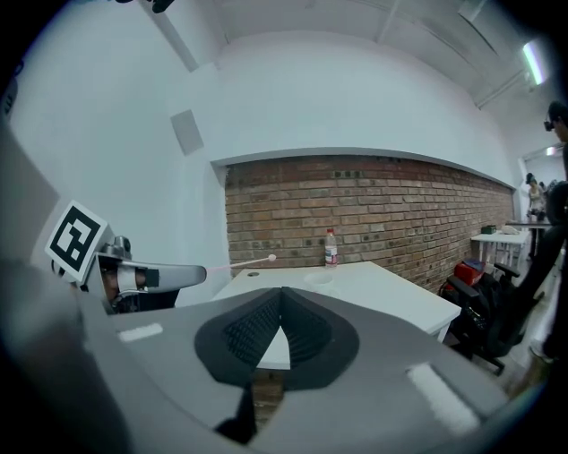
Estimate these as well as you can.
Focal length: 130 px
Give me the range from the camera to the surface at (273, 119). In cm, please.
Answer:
64.6 cm
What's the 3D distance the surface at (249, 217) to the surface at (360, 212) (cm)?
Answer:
68.8 cm
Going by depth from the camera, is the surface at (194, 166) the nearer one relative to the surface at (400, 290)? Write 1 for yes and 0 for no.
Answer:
0
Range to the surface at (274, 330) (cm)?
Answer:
9.6 cm
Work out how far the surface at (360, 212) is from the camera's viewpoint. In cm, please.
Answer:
76.8 cm
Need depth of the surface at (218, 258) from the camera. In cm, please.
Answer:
72.7 cm
